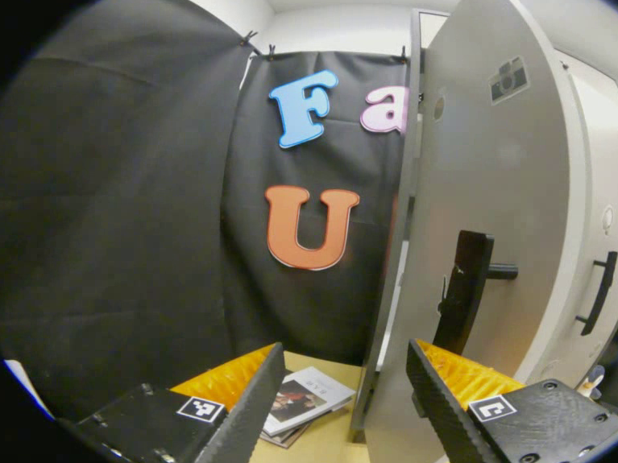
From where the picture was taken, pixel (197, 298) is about 801 mm away.
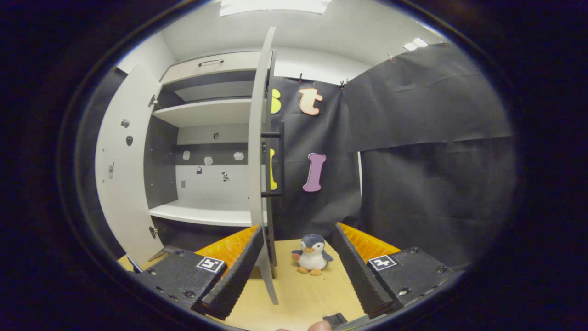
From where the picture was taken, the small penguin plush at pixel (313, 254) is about 556 mm away.
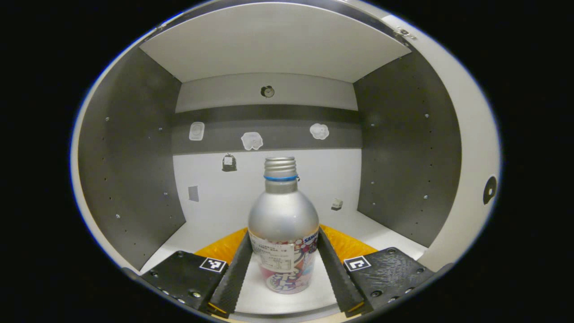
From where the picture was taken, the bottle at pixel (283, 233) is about 90 mm away.
